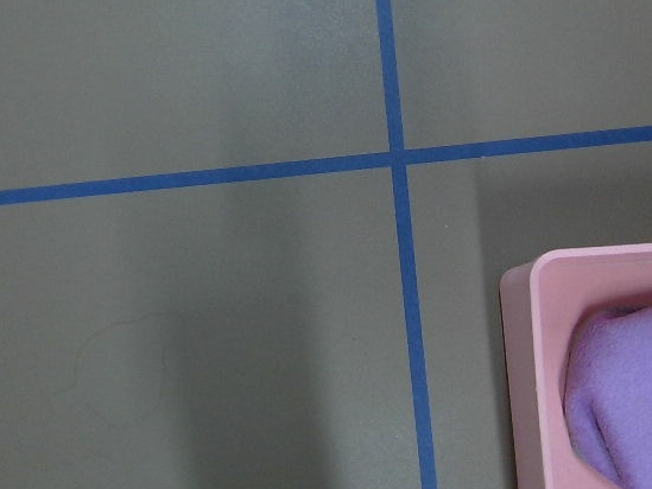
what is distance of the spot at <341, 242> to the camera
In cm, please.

36.7

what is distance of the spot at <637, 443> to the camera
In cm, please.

31.8

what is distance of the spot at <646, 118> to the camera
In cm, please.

35.5

